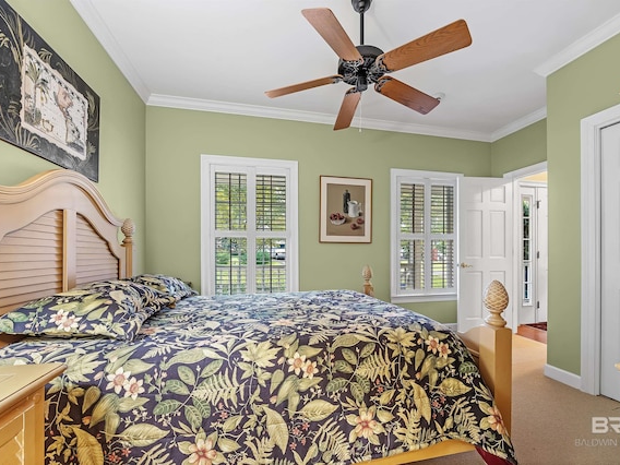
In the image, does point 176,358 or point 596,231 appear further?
point 596,231

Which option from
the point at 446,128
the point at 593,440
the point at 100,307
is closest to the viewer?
the point at 100,307

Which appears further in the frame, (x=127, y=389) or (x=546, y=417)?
(x=546, y=417)

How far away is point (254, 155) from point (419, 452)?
3.14m

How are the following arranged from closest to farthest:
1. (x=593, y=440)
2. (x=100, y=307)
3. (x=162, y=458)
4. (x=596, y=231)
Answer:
(x=162, y=458), (x=100, y=307), (x=593, y=440), (x=596, y=231)

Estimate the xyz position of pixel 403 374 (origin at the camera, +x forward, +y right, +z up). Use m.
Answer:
(1.44, 0.40, -0.61)

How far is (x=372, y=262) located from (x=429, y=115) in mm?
1856

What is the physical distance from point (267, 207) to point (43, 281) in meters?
2.35

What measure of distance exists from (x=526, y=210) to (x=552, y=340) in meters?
2.70

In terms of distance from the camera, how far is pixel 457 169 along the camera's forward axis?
445cm

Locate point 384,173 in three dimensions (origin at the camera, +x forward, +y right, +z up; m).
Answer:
(4.19, 0.94, 0.74)

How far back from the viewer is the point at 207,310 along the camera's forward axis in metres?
2.08

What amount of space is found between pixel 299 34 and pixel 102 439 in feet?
8.52

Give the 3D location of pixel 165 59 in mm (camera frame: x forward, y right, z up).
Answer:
(2809, -1197, 1435)

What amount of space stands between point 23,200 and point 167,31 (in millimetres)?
1608

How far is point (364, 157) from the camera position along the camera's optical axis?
4126 mm

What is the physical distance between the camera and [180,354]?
133 centimetres

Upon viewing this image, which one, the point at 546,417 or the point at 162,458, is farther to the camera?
the point at 546,417

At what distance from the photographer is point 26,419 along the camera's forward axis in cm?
83

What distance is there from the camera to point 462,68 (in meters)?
2.87

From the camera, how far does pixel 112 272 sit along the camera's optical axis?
8.45 feet

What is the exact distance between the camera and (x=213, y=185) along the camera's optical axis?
145 inches

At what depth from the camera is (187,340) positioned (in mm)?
1427
